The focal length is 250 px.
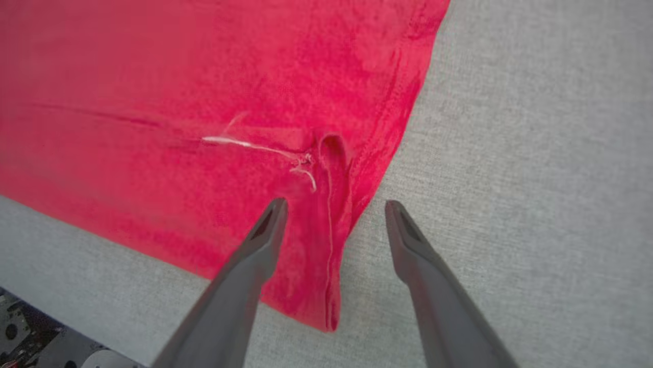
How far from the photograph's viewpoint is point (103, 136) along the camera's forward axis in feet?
0.462

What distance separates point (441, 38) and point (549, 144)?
79mm

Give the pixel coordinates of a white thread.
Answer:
[245, 144]

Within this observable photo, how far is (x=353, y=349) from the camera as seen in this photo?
0.124 metres

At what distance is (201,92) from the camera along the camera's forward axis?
0.456 feet

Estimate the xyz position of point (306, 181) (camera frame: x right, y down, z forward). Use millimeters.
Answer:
(-9, -1, 126)

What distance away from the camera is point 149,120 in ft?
0.455

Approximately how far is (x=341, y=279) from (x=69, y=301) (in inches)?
6.66

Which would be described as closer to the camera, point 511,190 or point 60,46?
point 511,190

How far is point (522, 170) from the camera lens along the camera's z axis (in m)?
0.123

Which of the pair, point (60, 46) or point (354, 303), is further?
point (60, 46)

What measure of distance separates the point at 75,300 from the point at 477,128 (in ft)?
0.828

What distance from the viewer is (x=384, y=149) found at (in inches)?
4.96

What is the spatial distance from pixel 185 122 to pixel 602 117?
22.2 cm

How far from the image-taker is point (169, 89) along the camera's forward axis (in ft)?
0.461

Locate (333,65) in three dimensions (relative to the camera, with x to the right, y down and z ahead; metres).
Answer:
(0.005, -0.061, 0.131)

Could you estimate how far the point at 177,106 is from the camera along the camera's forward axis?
0.139 m

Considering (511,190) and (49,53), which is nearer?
(511,190)
